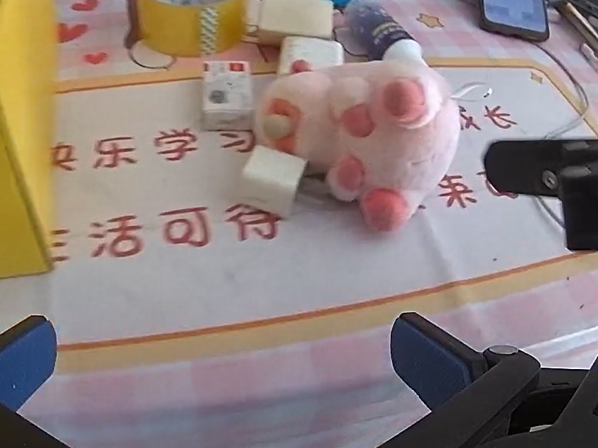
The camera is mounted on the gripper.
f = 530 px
Is the pink plush toy at (378, 127) nearer the camera than the small box at (229, 89), or is it the reverse?
The pink plush toy.
is the pink plush toy at (378, 127) over 18 cm wide
Write 1 for yes and 0 for no.
0
